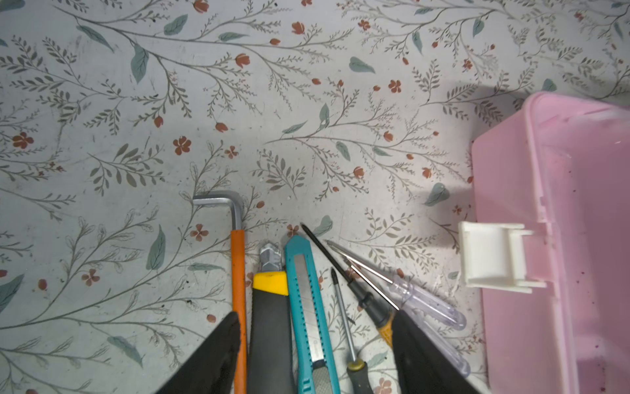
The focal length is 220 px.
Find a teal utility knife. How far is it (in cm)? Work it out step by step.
Location: (318, 381)
Edges: (291, 317), (325, 313)
Size in pixels = sqrt((325 - 291)^2 + (317 - 313)^2) = 34 px
Actual size: about 2.9 cm
Distance = focal length * actual size / size in pixels = 220 * 2.9 / 34 = 18.8 cm
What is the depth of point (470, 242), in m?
0.180
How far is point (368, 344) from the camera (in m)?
0.203
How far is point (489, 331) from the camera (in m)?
0.210
